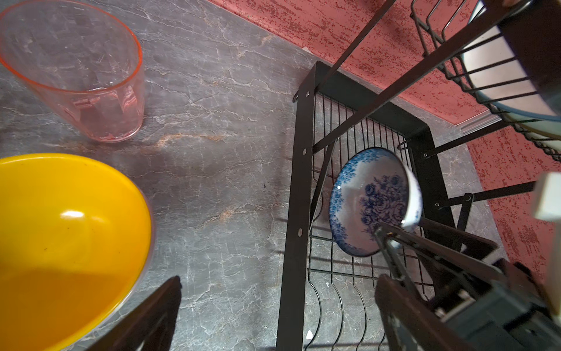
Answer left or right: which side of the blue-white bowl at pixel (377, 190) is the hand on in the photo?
left

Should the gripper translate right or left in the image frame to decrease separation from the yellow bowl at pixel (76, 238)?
left

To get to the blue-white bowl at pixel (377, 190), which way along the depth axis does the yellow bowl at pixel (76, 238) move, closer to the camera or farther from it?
farther

